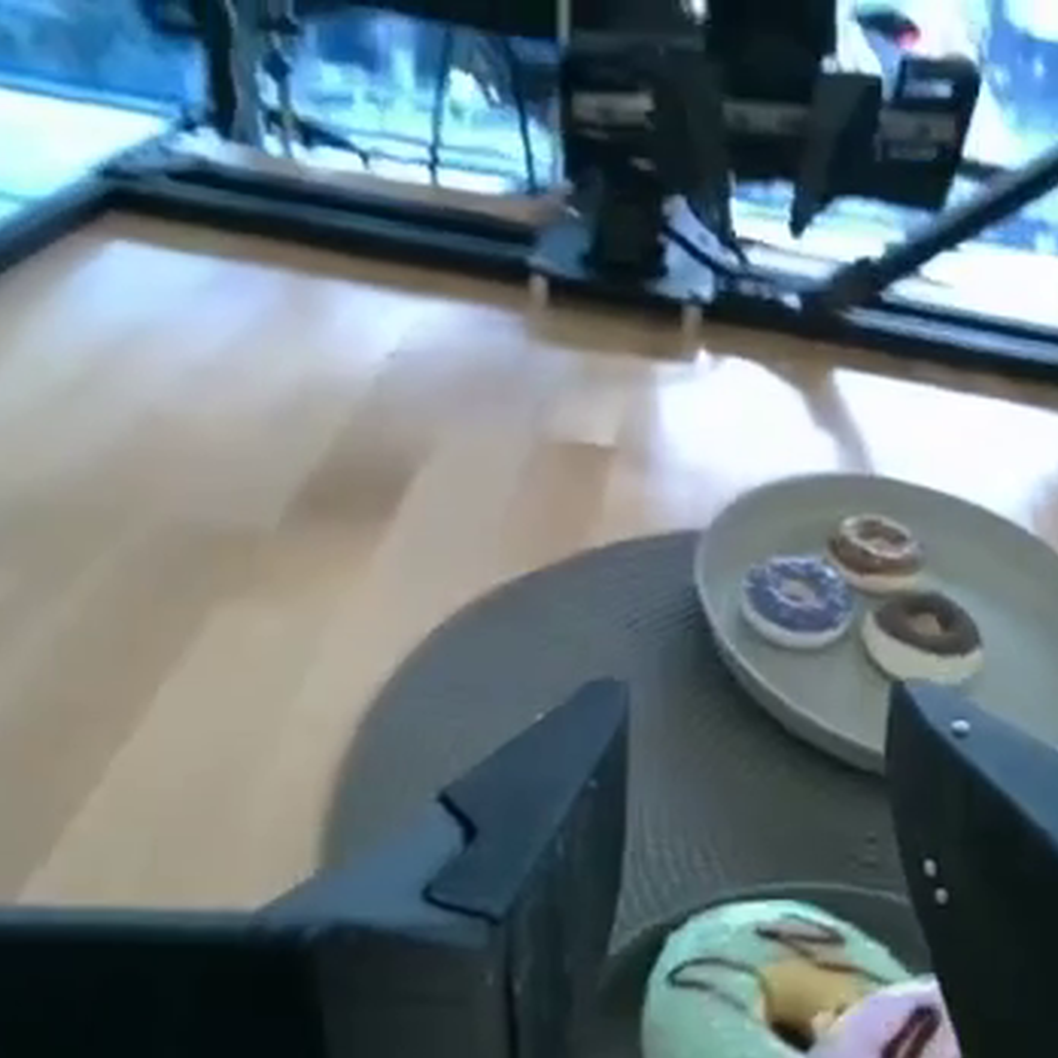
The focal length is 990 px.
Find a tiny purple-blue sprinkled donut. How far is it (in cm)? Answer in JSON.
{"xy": [798, 606], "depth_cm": 43.6}
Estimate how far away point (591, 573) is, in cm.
46.4
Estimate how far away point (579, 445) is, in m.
0.560
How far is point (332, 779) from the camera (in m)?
0.347
